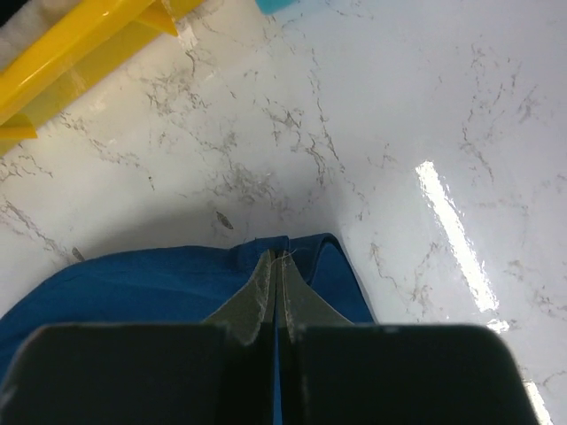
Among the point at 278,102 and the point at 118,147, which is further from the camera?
the point at 118,147

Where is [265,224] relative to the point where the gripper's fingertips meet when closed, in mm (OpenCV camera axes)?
(-8, -14, 60)

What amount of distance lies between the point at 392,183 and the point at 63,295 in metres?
0.251

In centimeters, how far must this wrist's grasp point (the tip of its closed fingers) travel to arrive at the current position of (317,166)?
6.7

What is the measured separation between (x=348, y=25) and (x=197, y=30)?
0.084m

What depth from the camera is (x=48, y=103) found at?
206mm

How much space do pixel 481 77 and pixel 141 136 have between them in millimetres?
192

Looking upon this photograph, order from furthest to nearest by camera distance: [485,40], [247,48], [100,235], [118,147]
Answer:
[100,235]
[118,147]
[247,48]
[485,40]

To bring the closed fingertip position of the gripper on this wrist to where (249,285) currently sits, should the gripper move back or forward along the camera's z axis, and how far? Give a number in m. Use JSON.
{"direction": "back", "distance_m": 0.044}

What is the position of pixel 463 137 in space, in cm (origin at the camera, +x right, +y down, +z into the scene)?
(8.9, -3.7, 16.8)

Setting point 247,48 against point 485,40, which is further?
point 247,48

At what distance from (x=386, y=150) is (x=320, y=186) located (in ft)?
0.132

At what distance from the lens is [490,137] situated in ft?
0.540

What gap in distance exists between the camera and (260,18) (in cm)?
18.0

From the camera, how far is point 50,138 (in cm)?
24.0

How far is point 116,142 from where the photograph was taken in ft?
0.738

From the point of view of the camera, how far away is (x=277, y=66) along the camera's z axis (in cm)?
18.4

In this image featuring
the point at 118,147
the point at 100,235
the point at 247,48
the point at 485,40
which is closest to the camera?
the point at 485,40

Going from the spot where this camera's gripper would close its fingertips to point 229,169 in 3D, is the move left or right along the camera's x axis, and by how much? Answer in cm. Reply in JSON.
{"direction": "left", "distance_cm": 2.9}

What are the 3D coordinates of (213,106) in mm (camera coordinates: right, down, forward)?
(-39, -62, 200)

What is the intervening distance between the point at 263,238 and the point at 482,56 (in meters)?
0.145

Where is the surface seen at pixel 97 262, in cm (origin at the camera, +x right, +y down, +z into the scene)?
(-13.1, 3.5, 24.5)

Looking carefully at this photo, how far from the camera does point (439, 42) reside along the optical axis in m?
0.161

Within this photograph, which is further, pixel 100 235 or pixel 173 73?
pixel 100 235

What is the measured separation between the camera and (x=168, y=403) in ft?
0.097

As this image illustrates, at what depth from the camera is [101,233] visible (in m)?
0.248

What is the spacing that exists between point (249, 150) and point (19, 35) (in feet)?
0.379
